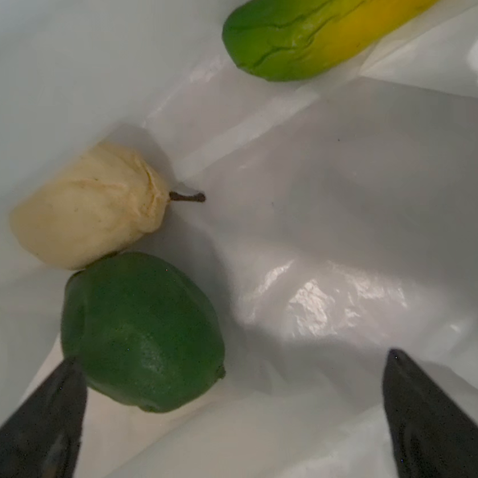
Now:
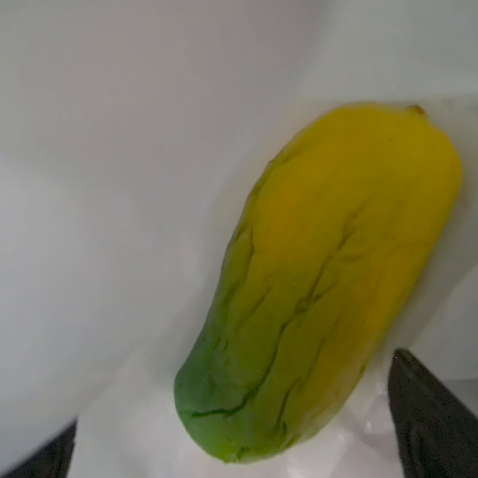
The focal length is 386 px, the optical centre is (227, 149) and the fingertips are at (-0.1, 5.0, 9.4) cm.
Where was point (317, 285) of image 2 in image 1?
out of view
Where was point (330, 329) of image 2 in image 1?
out of view
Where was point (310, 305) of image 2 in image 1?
out of view
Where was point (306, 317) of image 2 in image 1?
out of view
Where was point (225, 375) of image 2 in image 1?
[290, 3]
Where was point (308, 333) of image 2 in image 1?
out of view
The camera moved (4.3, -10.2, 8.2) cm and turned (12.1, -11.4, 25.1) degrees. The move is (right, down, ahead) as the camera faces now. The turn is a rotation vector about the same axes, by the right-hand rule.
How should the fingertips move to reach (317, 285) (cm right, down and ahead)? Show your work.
Same point in image 1: out of view, so can't triangulate
Depth ≈ 10.8 cm
Right of the camera ≈ 2.5 cm
Down from the camera ≈ 3.5 cm
From the fingertips = (right, down, depth) − fingertips = (2.5, 3.5, 10.8) − (-0.1, 5.0, 9.4) = (2.6, -1.5, 1.4) cm
Between the fingers? no
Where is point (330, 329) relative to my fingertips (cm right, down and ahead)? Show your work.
Same point in image 1: out of view, so can't triangulate
Depth ≈ 10.7 cm
Right of the camera ≈ 2.8 cm
Down from the camera ≈ 4.7 cm
From the fingertips = (right, down, depth) − fingertips = (2.8, 4.7, 10.7) − (-0.1, 5.0, 9.4) = (2.9, -0.3, 1.3) cm
Between the fingers? maybe
